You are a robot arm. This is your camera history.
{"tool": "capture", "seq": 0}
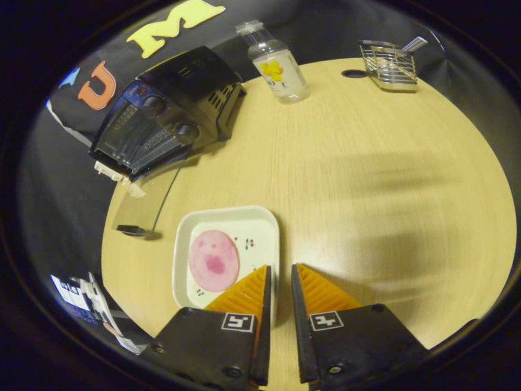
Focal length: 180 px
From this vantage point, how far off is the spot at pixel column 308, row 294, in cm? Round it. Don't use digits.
nine centimetres
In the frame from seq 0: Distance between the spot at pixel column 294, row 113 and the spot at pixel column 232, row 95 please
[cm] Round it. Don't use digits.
fifteen centimetres
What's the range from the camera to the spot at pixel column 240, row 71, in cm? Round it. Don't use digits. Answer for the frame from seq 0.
forty-five centimetres
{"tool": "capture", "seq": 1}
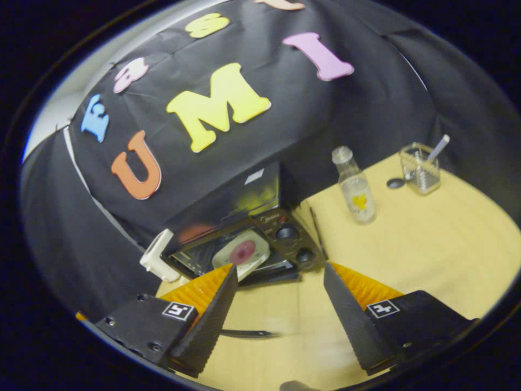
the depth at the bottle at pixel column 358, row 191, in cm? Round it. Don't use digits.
thirty centimetres
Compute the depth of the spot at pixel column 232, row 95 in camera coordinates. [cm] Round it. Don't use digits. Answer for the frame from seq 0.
twenty-nine centimetres
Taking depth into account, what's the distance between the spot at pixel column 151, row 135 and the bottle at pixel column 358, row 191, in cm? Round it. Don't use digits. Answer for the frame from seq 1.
seventy-nine centimetres
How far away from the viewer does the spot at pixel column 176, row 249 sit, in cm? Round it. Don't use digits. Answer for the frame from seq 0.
nineteen centimetres
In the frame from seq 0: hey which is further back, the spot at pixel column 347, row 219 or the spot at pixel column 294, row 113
the spot at pixel column 294, row 113
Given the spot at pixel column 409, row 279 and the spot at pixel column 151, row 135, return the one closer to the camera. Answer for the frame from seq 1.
the spot at pixel column 409, row 279
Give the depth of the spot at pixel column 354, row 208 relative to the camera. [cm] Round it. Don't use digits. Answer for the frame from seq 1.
thirty-three centimetres
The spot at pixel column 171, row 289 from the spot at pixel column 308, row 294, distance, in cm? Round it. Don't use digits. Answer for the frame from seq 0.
twenty centimetres
